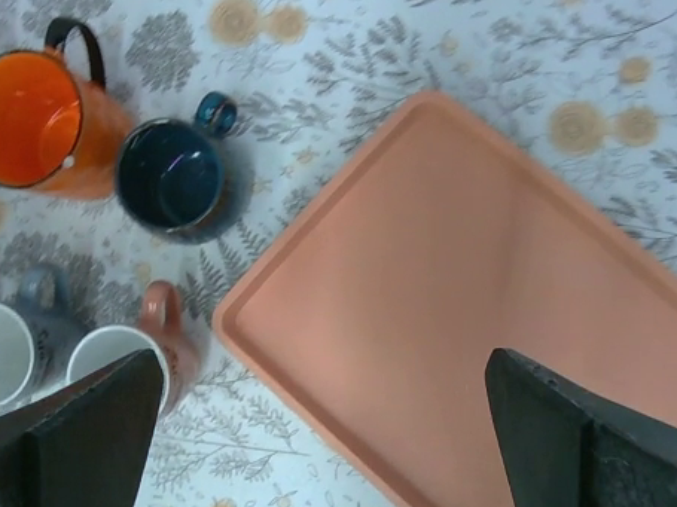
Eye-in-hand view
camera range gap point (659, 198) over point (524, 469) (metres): 0.28
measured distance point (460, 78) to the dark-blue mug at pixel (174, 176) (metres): 0.22
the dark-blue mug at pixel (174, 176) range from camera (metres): 0.44
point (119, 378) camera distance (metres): 0.12
